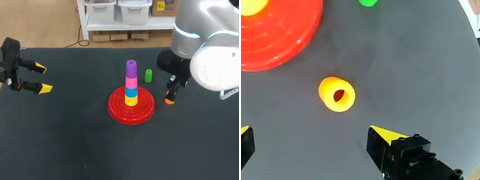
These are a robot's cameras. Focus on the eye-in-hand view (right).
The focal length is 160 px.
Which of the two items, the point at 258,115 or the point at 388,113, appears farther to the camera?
the point at 388,113

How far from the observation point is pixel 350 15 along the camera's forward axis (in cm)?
18.4

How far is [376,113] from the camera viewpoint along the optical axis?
20.6 centimetres

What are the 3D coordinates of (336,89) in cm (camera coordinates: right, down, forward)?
(-2.1, -0.1, 13.3)

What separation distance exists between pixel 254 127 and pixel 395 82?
19.0cm

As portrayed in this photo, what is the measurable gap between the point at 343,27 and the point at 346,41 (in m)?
0.017

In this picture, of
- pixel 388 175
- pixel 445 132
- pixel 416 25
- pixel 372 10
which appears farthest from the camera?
pixel 445 132

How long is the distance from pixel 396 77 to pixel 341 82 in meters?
0.099

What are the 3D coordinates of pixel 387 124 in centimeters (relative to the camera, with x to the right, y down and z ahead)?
(3.8, 4.7, 21.3)

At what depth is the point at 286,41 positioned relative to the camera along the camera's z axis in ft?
0.476

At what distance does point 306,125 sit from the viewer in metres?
0.179

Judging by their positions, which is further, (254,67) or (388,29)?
(388,29)

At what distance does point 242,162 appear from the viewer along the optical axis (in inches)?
2.85

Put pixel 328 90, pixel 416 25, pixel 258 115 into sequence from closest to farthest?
pixel 328 90 < pixel 258 115 < pixel 416 25

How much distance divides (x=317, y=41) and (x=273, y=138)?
0.430 ft

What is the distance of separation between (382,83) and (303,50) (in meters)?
0.106

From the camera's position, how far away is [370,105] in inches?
7.96

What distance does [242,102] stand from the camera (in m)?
0.152

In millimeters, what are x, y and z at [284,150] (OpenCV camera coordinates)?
(-90, 80, 174)

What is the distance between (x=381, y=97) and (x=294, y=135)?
11.7 centimetres

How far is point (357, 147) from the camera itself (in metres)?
0.202

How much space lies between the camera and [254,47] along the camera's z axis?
133 millimetres
